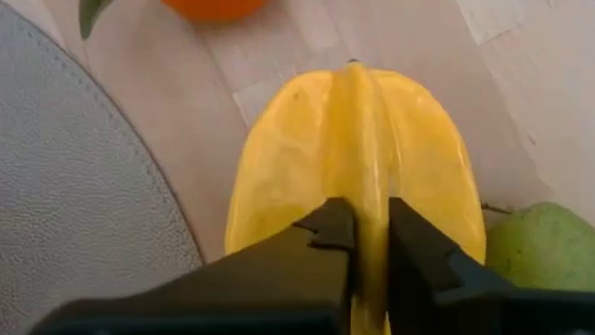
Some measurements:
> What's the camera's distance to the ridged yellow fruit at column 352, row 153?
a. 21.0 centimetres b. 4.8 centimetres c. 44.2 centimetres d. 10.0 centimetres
d
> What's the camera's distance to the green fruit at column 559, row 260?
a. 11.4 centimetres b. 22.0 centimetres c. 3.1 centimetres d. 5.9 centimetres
a
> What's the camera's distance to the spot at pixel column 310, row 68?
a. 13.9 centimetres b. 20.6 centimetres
a
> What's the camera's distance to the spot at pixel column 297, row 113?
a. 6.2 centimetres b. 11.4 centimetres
b
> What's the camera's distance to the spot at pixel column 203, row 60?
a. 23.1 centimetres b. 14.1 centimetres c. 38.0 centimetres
b
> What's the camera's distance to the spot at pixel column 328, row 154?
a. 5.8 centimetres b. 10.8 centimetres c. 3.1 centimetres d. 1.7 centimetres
b
